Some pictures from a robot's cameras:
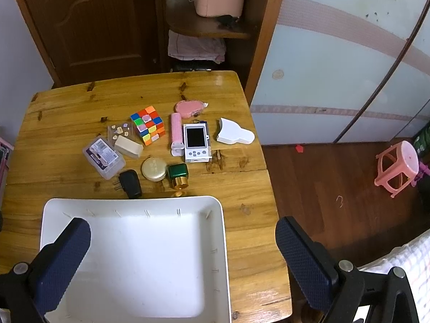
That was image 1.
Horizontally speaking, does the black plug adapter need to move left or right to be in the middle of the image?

right

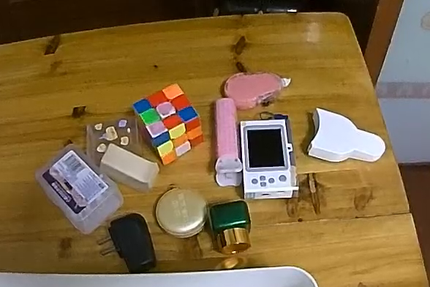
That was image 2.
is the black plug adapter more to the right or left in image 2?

left

